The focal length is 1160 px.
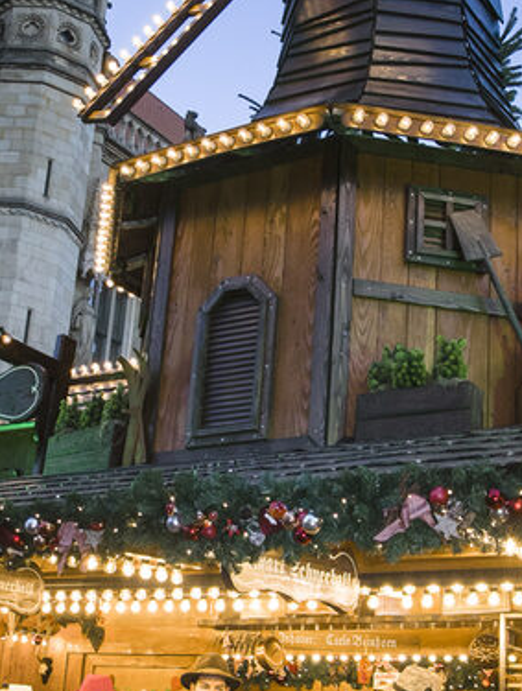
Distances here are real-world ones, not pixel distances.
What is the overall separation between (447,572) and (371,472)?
1355mm

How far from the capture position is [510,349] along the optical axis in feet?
34.4

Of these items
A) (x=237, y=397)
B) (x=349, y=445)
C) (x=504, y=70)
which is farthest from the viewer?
(x=504, y=70)

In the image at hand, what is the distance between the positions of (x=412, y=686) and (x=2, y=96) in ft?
66.6

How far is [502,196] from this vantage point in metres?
10.9

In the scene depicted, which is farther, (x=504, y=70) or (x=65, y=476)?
(x=504, y=70)

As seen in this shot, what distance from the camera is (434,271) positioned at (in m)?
10.6

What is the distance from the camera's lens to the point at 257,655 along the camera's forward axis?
1164cm

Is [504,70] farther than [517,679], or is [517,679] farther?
[504,70]

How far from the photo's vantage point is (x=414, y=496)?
6.61 metres

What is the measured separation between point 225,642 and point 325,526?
5370 millimetres

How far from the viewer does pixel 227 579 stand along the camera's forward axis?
6.96m

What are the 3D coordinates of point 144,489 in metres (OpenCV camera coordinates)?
(-0.75, 0.93, 7.55)

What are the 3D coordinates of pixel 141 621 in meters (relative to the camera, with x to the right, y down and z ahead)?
(-1.39, 3.23, 13.65)

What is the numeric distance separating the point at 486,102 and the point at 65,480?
5.80m

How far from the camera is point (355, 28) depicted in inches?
490

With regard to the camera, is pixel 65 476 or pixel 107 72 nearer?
pixel 65 476

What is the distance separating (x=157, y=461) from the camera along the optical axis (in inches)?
434

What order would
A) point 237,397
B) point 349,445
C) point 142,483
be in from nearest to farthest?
point 142,483 → point 349,445 → point 237,397

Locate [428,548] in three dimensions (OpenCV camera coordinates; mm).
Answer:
(964, 1162, 6639)

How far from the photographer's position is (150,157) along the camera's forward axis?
11.7 metres

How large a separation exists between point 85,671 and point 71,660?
23 cm

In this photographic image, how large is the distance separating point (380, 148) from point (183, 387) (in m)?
2.94
